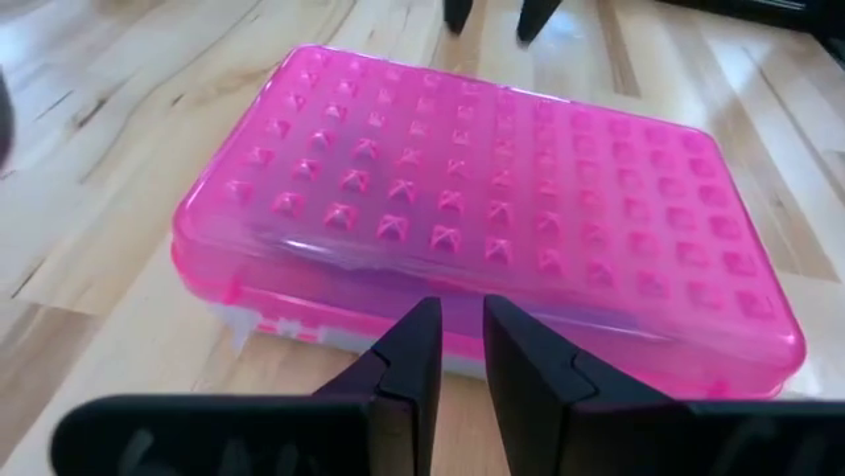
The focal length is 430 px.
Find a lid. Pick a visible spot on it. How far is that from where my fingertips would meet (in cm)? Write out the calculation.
Where the fingertips would meet: pixel (464, 317), depth ≈ 11.0 cm
Lid: pixel (417, 179), depth ≈ 14.9 cm
Forward = object depth − fingertip depth = 14.9 − 11.0 = 3.9 cm
Right of the fingertips ≈ -1.3 cm
Down from the fingertips ≈ -4.1 cm
Straight-line distance = √(forward² + right² + down²) = √(3.9² + (-1.3)² + (-4.1)²) = 5.8 cm
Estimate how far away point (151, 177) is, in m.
0.215
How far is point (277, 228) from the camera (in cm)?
12.9
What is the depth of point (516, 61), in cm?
34.3
